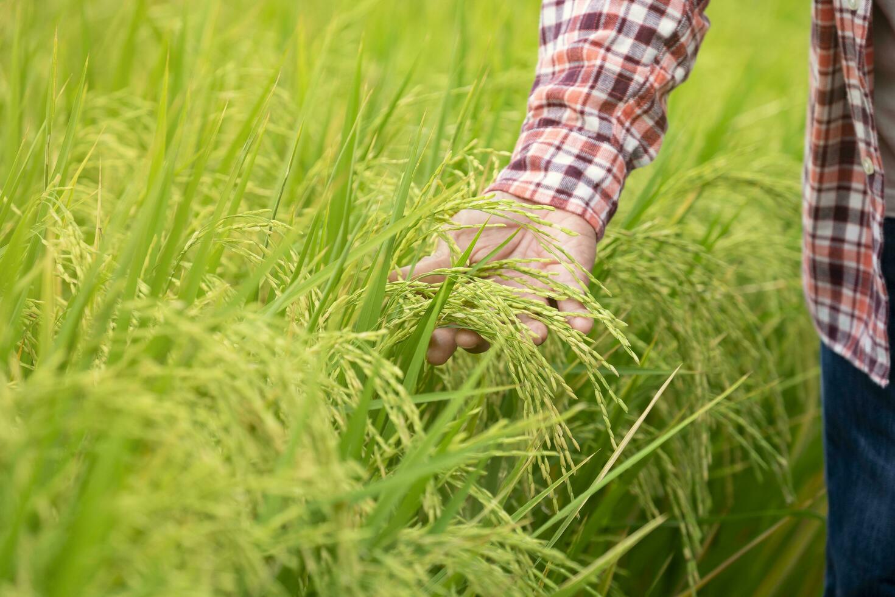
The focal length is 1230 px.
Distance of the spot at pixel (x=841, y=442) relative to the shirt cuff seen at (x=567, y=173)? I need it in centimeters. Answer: ~44.9 centimeters
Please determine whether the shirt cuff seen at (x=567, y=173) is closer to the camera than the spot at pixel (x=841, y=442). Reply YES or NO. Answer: YES
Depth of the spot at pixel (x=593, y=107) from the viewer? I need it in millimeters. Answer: ~1150 millimeters
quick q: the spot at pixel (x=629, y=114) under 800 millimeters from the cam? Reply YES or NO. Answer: NO
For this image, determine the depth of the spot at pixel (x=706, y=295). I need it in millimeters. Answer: ~1332 millimeters
